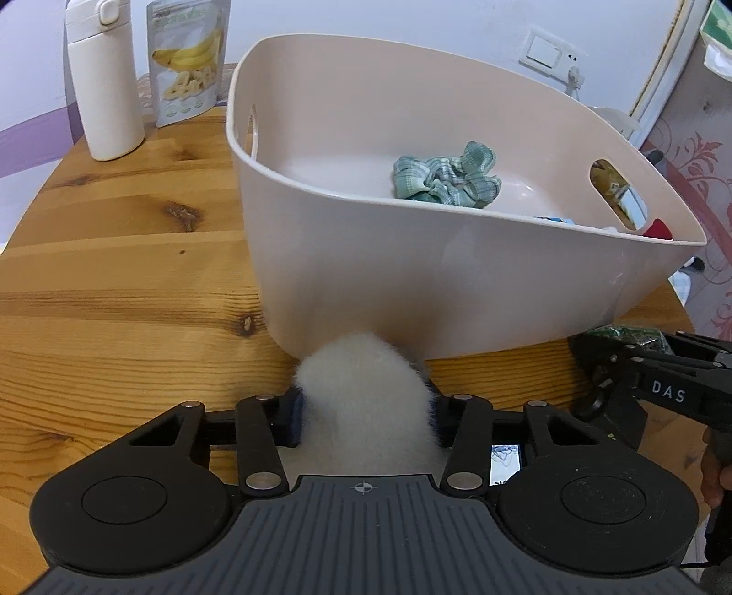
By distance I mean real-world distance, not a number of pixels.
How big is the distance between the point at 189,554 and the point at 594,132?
373mm

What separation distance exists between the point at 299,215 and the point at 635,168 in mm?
293

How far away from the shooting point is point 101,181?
0.766 ft

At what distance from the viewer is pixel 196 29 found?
0.776ft

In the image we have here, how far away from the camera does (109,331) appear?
0.163 m

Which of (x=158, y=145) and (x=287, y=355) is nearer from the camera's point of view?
(x=287, y=355)

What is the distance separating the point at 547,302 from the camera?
0.138 meters

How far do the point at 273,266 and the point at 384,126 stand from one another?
204 mm

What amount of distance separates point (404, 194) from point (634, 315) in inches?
9.94

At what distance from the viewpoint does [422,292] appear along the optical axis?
111 mm

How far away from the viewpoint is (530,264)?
0.105 metres

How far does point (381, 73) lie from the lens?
0.709 feet

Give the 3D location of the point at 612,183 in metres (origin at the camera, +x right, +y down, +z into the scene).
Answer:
(0.293, -0.138, 0.308)

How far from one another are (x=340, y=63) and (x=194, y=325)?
0.204 meters

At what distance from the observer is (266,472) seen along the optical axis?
0.064m

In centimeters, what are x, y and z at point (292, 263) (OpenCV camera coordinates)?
(-2.1, -1.1, 9.9)

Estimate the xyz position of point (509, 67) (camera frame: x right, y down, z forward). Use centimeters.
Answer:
(28.2, -45.1, 50.6)

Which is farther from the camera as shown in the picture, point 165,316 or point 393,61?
point 393,61

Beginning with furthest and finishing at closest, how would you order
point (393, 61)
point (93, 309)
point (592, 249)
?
point (393, 61) → point (93, 309) → point (592, 249)

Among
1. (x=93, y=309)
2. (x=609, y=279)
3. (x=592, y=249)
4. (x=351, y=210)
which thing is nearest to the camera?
(x=351, y=210)

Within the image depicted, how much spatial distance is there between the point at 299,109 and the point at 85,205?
0.668 feet

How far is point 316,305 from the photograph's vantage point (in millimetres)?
117

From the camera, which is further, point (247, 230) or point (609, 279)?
point (609, 279)
